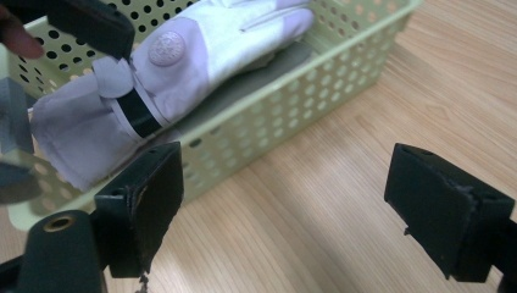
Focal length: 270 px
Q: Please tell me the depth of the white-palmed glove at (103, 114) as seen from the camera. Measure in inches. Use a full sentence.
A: Relative to the camera, the white-palmed glove at (103, 114) sits at a depth of 7.4 in.
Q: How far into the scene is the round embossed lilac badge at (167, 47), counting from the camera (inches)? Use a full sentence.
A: The estimated depth of the round embossed lilac badge at (167, 47) from the camera is 8.1 in.
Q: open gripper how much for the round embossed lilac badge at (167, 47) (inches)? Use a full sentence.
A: A grasp on the round embossed lilac badge at (167, 47) requires a jaw opening of about 1.2 in.
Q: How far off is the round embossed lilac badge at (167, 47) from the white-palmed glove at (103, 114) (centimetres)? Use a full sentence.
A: The white-palmed glove at (103, 114) and the round embossed lilac badge at (167, 47) sit about 7.0 cm from each other.
